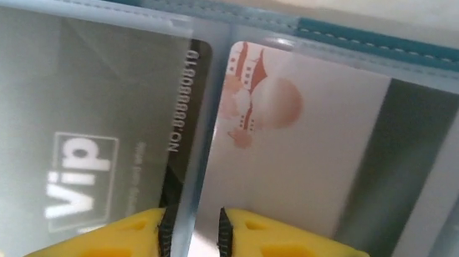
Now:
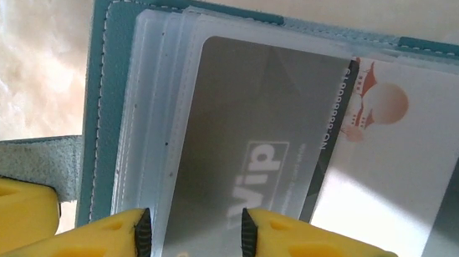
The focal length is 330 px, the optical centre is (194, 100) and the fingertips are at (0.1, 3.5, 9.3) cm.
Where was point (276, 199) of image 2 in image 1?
[114, 205]
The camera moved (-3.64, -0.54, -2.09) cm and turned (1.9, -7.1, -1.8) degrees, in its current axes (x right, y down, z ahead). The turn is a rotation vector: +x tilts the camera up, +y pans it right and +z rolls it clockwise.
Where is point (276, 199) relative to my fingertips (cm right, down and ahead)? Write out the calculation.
Match in image 1: (114, 205)
Lens distortion: small
Without the rotation = (114, 205) rotated by (-1.9, 7.1, 1.8) degrees = (152, 213)
Shift in x = 152 - 276 = -124 px
Pixels from centre = 152 - 194 = -42 px
Depth = (focal length * move right - pixels from centre * move ahead) / shift = (330 * (-3.64) - (-42) * (-2.09)) / (-124) = (-1201.2 - 87.78) / (-124) = -1288.98 / (-124) = 10.4 cm
Right of the camera = (x - centre x) * depth / focal length = (276 - 194) * 10.4 / 330 = 2.6 cm
Down from the camera = (y - centre y) * depth / focal length = (199 - 100) * 10.4 / 330 = 3.1 cm
Offset = (right, down, depth) - fingertips = (2.6, 3.1, 10.4) - (0.1, 3.5, 9.3) = (2.5, -0.4, 1.1) cm
Would closing now pinch that exact spot? maybe
